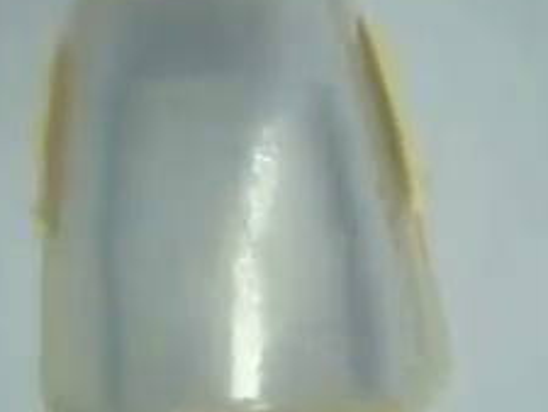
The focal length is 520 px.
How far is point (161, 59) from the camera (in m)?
0.236
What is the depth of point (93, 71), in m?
0.236
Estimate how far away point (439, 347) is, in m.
0.203
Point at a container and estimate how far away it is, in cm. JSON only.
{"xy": [247, 323], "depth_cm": 18.1}
